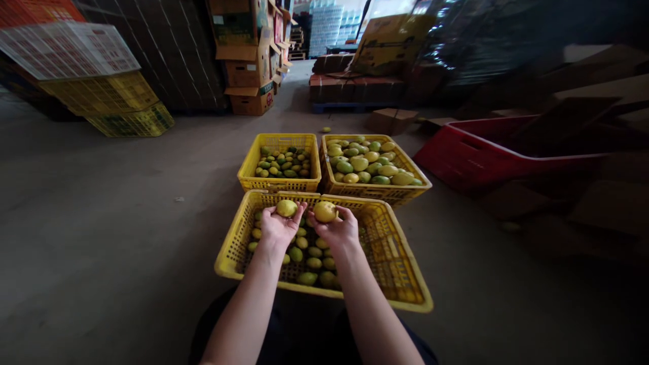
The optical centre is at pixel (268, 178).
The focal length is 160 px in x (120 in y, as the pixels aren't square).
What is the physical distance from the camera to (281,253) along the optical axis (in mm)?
283

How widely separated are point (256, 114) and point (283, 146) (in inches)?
40.23

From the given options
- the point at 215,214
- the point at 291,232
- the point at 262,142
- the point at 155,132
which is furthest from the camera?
the point at 155,132

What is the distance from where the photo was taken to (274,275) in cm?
26.8

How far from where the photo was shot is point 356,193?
26.54 inches

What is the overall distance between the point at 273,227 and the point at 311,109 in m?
1.810

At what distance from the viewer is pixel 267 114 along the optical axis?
1794mm

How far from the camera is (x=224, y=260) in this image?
447 millimetres

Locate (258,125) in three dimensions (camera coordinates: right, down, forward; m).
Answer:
(-0.102, -0.731, 1.653)

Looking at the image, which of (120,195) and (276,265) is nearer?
(276,265)

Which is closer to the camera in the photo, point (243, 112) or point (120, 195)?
point (120, 195)

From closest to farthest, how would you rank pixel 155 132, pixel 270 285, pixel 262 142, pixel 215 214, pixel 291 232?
pixel 270 285
pixel 291 232
pixel 215 214
pixel 262 142
pixel 155 132

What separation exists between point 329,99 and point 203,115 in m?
1.419

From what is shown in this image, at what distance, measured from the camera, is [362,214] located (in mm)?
658

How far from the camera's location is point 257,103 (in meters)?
1.658

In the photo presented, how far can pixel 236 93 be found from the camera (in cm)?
158.0

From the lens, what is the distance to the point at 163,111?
1578 millimetres

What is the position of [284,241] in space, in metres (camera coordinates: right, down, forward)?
(0.029, 0.153, 0.292)

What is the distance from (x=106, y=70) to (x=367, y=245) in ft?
6.581

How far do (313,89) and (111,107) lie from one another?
1.783m

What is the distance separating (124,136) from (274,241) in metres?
2.130

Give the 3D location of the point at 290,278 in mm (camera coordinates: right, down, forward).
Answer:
(78, 484, 586)

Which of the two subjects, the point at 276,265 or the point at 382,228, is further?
the point at 382,228
